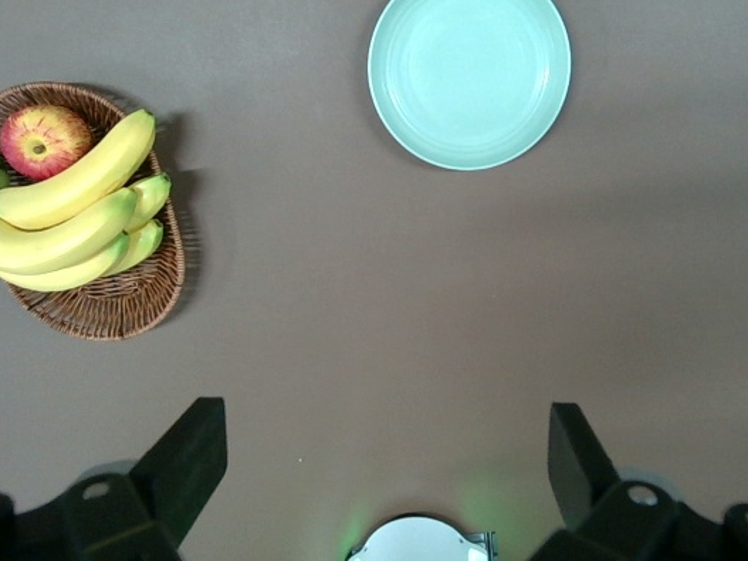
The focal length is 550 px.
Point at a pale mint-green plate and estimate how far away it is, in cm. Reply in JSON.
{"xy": [470, 43], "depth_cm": 55.1}
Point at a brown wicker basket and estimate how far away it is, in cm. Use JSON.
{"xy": [114, 308], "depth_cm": 61.3}
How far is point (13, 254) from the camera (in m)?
0.503
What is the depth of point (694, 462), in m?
0.694
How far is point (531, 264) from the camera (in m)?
0.620
